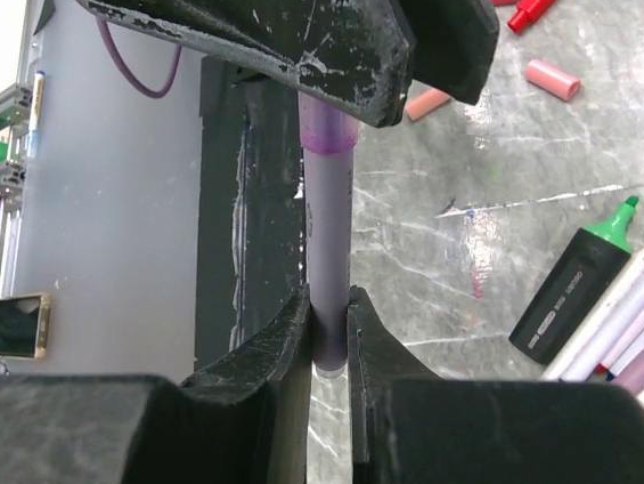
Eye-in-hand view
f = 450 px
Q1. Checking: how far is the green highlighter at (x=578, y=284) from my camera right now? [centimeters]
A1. 22.3 centimeters

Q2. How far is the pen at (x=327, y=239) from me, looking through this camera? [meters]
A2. 0.117 meters

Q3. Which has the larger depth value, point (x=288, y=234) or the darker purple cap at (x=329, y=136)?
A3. Point (x=288, y=234)

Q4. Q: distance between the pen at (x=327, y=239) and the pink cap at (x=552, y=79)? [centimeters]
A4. 21.1 centimeters

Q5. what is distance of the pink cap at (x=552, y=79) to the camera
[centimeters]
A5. 25.2 centimeters

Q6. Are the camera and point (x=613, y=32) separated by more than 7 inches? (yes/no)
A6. Yes

